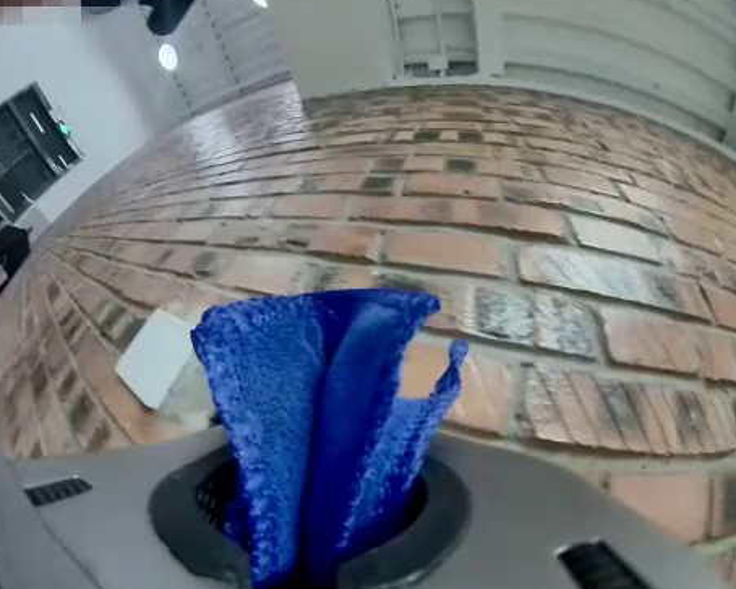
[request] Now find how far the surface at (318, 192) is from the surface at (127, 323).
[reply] 0.322 metres
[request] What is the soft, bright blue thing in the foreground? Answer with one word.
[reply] Cloth
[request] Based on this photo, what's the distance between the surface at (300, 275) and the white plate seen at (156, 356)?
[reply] 0.168 metres
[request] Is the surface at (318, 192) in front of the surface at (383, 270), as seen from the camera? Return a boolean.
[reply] False
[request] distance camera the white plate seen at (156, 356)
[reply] 0.182 metres
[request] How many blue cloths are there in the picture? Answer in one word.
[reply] One
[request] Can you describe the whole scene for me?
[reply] A bunched-up blue cloth sticks out of a dark-rimmed opening in a grey surface, in front of a brick wall that looks curved through the wide-angle lens. A white plate is on the brick wall to the left of the cloth. Farther up are a pale ceiling with round lights and a dark window-like opening on the left.
